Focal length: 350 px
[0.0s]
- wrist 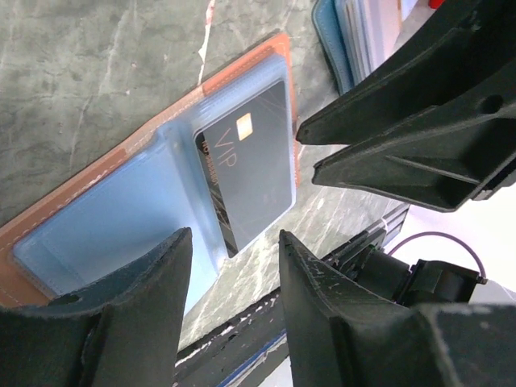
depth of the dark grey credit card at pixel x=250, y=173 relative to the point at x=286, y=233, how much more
22 millimetres
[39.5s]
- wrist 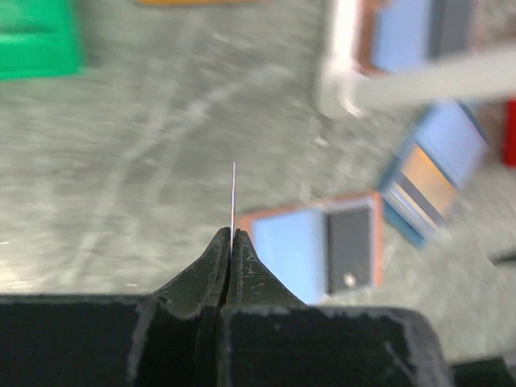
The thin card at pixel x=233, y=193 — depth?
300 millimetres
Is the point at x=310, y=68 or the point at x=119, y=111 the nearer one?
the point at x=119, y=111
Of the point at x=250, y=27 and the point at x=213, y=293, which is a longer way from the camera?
the point at x=250, y=27
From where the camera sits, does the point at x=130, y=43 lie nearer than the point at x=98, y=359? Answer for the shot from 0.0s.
no
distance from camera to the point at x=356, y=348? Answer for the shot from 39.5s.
31 millimetres
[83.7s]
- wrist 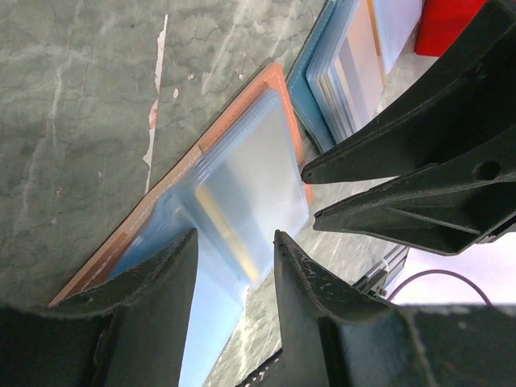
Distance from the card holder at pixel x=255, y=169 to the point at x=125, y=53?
76 millimetres
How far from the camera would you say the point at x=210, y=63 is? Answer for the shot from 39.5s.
278 millimetres
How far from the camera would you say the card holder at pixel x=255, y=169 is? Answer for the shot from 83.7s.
162 millimetres
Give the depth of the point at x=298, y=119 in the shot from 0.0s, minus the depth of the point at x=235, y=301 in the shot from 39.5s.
147 millimetres
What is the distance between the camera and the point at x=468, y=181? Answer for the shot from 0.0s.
176 millimetres
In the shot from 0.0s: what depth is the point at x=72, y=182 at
114 millimetres
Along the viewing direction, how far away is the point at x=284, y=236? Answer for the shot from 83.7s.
131 millimetres
